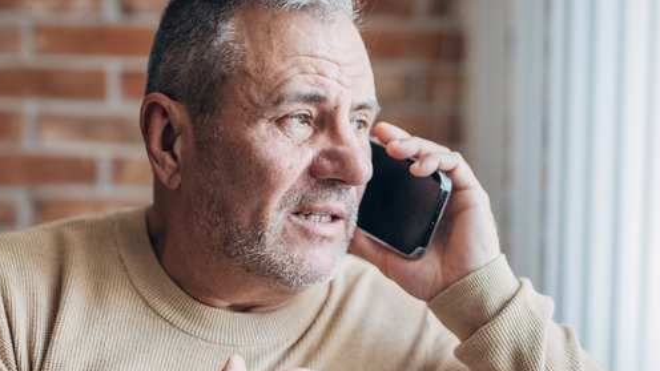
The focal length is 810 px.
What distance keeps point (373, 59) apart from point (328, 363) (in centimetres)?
102

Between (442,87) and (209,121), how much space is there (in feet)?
3.52

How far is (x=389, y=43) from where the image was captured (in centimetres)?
199

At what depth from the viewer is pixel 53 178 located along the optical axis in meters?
1.90

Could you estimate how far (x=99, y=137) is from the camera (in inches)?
75.1

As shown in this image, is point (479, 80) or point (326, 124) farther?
point (479, 80)

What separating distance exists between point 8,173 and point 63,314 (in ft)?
3.19

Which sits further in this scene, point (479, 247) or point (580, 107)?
point (580, 107)

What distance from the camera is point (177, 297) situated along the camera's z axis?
43.0 inches

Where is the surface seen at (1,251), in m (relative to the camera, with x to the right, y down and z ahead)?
(-0.44, 0.09, 1.07)

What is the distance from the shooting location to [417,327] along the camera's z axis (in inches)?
46.9

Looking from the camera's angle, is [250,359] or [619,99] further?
[619,99]

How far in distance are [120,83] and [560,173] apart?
3.36 ft

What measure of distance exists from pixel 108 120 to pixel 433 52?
81 centimetres

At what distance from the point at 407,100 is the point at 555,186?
1.77 ft

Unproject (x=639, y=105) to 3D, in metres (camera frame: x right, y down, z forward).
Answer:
(0.48, -0.12, 1.29)

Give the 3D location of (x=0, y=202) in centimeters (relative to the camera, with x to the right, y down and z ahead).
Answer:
(-78, 4, 189)

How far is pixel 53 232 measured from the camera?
3.75ft

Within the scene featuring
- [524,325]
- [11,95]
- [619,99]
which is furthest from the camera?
[11,95]

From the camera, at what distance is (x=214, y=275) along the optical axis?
42.9 inches

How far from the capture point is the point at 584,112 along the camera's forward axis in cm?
147

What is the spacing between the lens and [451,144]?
2059 millimetres

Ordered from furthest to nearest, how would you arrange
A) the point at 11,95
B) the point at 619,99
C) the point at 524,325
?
the point at 11,95, the point at 619,99, the point at 524,325
